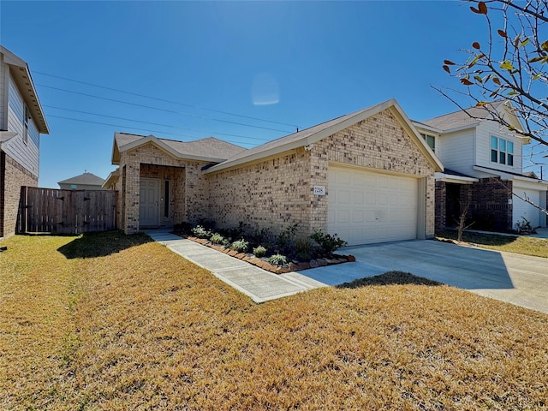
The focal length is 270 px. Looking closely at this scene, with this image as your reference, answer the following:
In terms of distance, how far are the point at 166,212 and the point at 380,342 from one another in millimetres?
13184

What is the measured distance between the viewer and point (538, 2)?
1591 millimetres

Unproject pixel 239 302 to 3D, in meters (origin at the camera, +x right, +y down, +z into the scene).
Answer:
(-0.51, 1.43, 3.94)

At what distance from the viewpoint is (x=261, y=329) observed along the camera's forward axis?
10.6 ft

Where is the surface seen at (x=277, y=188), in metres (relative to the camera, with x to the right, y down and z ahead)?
(0.12, -0.52, 8.31)

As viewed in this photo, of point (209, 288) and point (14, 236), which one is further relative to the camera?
point (14, 236)

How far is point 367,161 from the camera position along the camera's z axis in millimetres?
8539

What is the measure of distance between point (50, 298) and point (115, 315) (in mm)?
1578

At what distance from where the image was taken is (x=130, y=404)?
7.31ft

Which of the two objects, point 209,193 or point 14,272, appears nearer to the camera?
point 14,272

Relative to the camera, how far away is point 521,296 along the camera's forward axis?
4.28 m

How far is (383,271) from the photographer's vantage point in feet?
18.4

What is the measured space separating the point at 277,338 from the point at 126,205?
996 centimetres

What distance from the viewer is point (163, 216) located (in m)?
14.0

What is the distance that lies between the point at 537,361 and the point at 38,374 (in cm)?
481

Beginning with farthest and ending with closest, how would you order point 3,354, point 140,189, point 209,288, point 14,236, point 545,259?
point 140,189 > point 14,236 > point 545,259 > point 209,288 > point 3,354

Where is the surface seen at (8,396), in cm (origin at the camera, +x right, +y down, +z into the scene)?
(-230, 166, 233)

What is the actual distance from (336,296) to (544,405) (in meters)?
2.32

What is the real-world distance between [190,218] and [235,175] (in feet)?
10.5

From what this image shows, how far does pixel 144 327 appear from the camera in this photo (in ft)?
11.3

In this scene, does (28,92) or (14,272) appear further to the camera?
(28,92)

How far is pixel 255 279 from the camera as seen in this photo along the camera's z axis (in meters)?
5.05

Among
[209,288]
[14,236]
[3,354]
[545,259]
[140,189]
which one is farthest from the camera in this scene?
[140,189]
